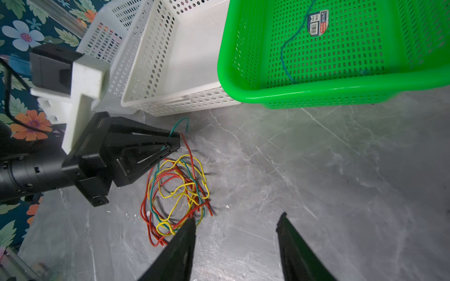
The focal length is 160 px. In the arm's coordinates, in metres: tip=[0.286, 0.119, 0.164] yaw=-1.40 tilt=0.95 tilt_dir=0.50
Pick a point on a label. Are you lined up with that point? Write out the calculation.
Label: pixel (317, 21)
Spot straight below the gripper: (277, 218)
Offset right in the image ~ 0.108 m
Offset up in the image ~ 0.310 m
Image right, in the arm's axes = (cos(yaw), sin(yaw)) = (cos(-1.40), sin(-1.40)) = (0.170, -0.985)
Image up, in the arm's axes = (-sin(yaw), cos(yaw)) = (0.985, 0.170)
Move = offset right * image right + offset up * image up = 0.108 * (0.170, -0.985) + 0.310 * (0.985, 0.170) = (0.324, -0.054) m
Target = tip + move = (0.286, 0.119) + (0.324, -0.054) = (0.610, 0.065) m
Length of the move = sqrt(0.324**2 + (-0.054)**2) = 0.328 m
Lined up (within 0.02 m)? 0.328 >= 0.02, so no
